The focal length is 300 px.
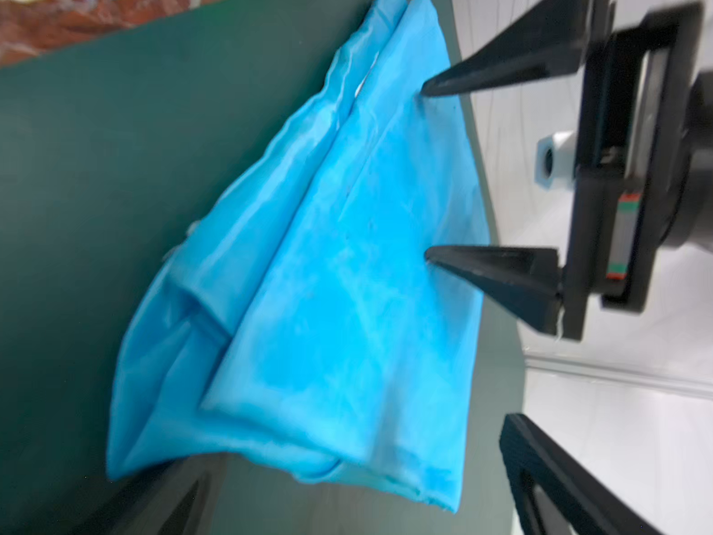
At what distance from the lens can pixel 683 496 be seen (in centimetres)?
48.8

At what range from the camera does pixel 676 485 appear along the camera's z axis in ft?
1.639

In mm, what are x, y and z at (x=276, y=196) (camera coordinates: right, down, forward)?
(-28, -23, 106)

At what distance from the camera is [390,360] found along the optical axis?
154 millimetres

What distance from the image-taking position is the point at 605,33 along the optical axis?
0.412 ft

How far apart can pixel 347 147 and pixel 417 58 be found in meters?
0.092

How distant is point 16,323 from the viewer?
0.066 m

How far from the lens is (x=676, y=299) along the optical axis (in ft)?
1.453

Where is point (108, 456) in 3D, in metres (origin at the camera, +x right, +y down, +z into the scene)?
(-0.060, 0.043, 0.074)

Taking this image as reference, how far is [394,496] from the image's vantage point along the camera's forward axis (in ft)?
0.680

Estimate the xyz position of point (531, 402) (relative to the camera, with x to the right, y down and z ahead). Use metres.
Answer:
(0.381, 0.274, 0.669)

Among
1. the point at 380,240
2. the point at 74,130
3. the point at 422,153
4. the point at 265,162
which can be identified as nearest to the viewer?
the point at 74,130

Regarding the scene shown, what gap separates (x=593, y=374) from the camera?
63.5 cm

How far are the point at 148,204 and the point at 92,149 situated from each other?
0.055 ft

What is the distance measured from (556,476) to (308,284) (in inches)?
3.35

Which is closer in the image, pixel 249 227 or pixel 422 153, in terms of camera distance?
pixel 249 227

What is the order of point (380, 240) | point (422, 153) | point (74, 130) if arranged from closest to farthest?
point (74, 130) < point (380, 240) < point (422, 153)

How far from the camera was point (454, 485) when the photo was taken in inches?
7.93

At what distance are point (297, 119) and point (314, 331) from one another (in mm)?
78

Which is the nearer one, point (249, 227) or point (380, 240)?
point (249, 227)

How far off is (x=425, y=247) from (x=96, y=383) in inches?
6.27

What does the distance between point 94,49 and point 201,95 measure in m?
0.028

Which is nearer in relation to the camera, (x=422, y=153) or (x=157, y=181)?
(x=157, y=181)
